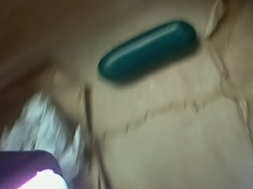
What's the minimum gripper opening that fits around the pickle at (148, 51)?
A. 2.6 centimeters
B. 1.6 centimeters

A.

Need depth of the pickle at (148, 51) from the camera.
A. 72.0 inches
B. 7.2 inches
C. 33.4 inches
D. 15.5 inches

B.

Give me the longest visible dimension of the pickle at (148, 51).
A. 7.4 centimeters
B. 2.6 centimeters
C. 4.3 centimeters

A.

